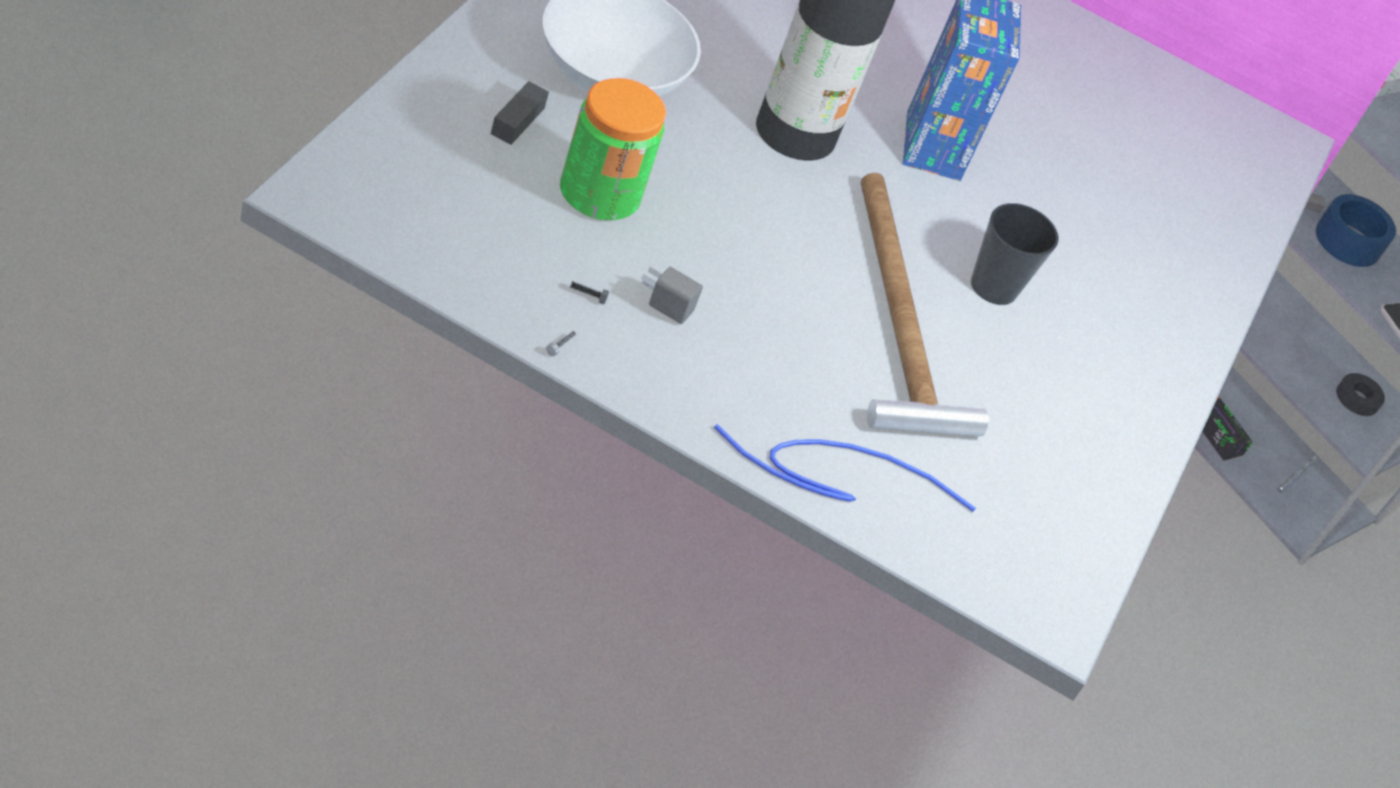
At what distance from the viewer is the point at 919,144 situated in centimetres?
213.4

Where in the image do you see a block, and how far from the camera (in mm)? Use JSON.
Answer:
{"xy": [519, 113], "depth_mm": 2023}

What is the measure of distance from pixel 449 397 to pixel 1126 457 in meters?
1.266

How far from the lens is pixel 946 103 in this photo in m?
2.091

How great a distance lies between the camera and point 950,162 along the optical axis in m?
2.146

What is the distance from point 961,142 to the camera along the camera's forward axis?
2.125m

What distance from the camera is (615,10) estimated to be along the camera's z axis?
2156 mm

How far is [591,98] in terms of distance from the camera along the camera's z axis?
6.282 feet

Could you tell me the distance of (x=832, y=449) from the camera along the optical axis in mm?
1870

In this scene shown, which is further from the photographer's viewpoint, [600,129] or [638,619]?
[638,619]

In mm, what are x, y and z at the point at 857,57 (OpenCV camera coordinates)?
(155, -331, 2025)

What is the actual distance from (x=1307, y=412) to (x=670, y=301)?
4.969 ft

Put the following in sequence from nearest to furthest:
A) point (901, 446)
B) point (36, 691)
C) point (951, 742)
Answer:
point (901, 446), point (36, 691), point (951, 742)

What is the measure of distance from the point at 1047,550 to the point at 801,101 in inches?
20.72

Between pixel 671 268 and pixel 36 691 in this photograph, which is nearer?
pixel 671 268

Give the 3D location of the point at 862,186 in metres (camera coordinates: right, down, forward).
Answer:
(0.166, -0.211, 2.098)

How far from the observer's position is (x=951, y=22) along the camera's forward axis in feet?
6.874

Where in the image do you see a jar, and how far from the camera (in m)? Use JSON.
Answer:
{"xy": [613, 149], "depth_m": 1.912}

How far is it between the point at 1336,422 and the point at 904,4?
3.768 ft
